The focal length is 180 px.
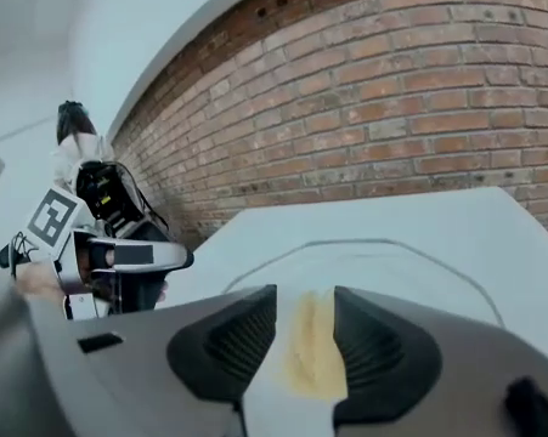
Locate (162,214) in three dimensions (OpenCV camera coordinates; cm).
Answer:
(-94.5, -2.2, 147.2)

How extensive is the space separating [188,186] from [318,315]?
1.040m

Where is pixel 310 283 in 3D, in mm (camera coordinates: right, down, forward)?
(61, 113, 306)

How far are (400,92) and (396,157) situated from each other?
0.616ft

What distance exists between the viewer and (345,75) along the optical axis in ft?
1.312

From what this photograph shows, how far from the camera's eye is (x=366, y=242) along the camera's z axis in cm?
33.2

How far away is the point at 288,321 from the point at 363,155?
19.36 inches

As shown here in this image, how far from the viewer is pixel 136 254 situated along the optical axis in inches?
6.89

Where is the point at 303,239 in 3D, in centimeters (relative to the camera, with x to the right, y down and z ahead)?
(6.7, 5.0, 42.0)

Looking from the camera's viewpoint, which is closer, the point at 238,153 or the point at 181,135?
the point at 238,153

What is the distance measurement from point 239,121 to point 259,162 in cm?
17.6

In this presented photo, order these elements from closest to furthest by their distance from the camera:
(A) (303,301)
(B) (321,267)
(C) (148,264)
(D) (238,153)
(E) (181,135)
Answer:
(C) (148,264)
(A) (303,301)
(B) (321,267)
(D) (238,153)
(E) (181,135)

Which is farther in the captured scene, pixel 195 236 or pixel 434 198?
pixel 195 236

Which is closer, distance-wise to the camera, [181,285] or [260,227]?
[181,285]

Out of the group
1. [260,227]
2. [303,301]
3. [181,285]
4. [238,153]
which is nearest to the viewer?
[303,301]

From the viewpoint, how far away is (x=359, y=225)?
0.388 metres

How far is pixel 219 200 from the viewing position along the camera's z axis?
3.179 feet

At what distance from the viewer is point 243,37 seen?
46.6 cm

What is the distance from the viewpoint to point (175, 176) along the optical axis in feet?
3.557

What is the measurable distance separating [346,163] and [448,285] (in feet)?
1.485

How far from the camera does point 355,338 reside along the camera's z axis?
0.085m

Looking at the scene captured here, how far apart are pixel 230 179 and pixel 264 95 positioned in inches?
16.14

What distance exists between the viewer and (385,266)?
0.265 metres
